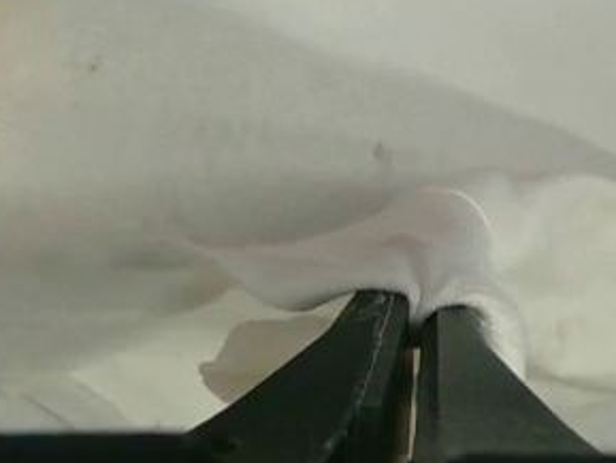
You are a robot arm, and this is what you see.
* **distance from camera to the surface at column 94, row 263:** 0.45 m.
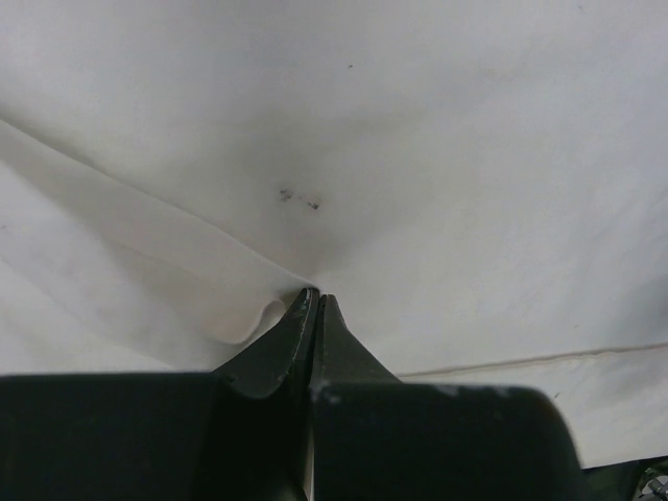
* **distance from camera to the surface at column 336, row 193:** 0.15 m.
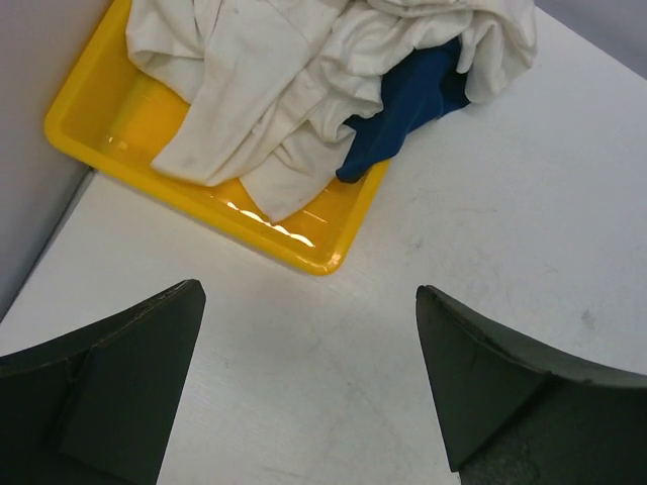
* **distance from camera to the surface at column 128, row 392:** 0.10 m.
